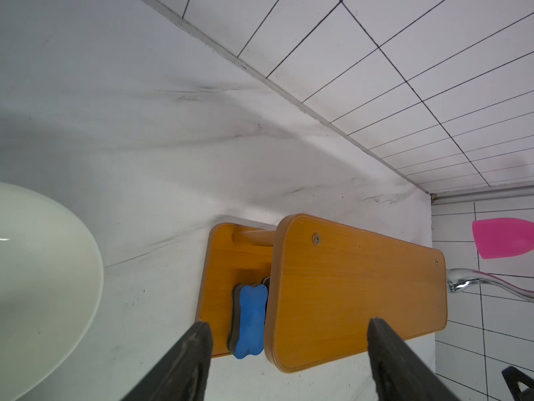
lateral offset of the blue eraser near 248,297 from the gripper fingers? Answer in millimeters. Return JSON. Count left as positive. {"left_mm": 39}
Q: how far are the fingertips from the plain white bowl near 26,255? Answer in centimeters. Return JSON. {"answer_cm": 21.1}
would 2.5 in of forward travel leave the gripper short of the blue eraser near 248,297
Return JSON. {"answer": true}
